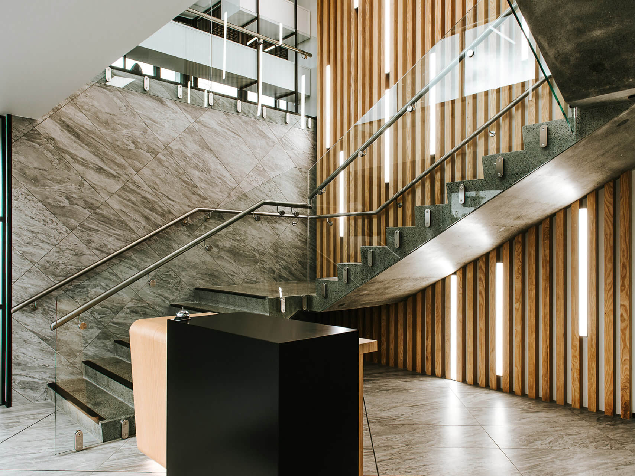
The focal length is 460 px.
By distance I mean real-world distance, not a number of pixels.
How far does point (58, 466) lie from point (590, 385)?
4.43 metres

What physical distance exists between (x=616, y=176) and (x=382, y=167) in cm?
207

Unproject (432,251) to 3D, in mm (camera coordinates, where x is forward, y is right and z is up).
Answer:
(4262, 1062, -122)

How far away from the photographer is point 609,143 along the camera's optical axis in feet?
10.4

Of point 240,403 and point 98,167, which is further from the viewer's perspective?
point 98,167

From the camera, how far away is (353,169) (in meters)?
4.52

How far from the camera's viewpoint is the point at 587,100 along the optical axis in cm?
266

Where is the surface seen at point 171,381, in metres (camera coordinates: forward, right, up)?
(1.76, -0.55, -0.54)

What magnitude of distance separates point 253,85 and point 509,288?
4.18 meters

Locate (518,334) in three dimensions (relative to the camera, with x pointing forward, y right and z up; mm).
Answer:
(4723, 2070, -992)

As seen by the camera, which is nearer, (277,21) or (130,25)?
(130,25)

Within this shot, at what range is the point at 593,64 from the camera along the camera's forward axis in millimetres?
2224

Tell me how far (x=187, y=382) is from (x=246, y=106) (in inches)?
204

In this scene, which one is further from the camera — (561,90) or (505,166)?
(505,166)

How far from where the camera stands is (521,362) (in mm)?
4730

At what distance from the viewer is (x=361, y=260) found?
450 cm

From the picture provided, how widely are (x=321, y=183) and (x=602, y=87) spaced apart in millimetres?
2839

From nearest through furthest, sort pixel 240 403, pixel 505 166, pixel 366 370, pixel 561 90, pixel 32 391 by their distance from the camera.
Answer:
1. pixel 240 403
2. pixel 561 90
3. pixel 505 166
4. pixel 32 391
5. pixel 366 370

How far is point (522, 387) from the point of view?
4.75m

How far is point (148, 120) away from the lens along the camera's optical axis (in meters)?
5.44

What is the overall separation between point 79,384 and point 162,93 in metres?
3.43

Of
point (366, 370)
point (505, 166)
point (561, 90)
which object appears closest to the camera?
point (561, 90)

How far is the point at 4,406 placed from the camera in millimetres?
4536
